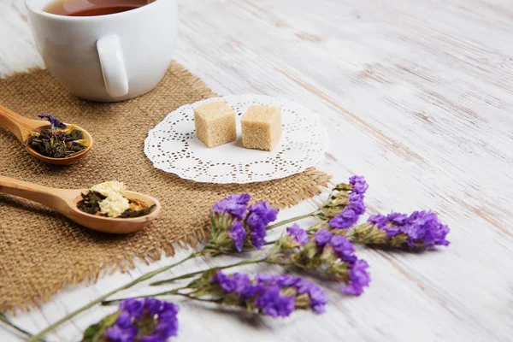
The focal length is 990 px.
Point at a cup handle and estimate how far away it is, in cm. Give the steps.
Location: (113, 66)
Endpoints: (107, 36), (119, 96)
Apparent size = sqrt((119 - 107)^2 + (96 - 36)^2) = 61 px
True size: about 3.8 cm
Distance = focal length * true size / apparent size = 990 * 3.8 / 61 = 61.7 cm
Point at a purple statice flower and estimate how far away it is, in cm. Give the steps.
Location: (272, 292)
Endpoints: (211, 281), (327, 301)
Apparent size = sqrt((327 - 211)^2 + (301 - 281)^2) = 118 px
True size: about 5.7 cm
Distance = focal length * true size / apparent size = 990 * 5.7 / 118 = 47.8 cm
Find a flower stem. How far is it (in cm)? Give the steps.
Location: (204, 270)
Endpoints: (150, 285), (264, 259)
Apparent size = sqrt((264 - 150)^2 + (285 - 259)^2) = 117 px
True size: about 5.9 cm
Distance = focal length * true size / apparent size = 990 * 5.9 / 117 = 49.9 cm
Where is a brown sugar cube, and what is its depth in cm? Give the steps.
Location: (215, 124)
Endpoints: (206, 103), (225, 143)
Apparent size = sqrt((225 - 206)^2 + (143 - 103)^2) = 44 px
True size: about 2.6 cm
Distance = focal length * true size / apparent size = 990 * 2.6 / 44 = 58.5 cm
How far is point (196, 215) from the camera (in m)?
0.55
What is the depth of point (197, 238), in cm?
53.3
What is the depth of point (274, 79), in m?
0.69
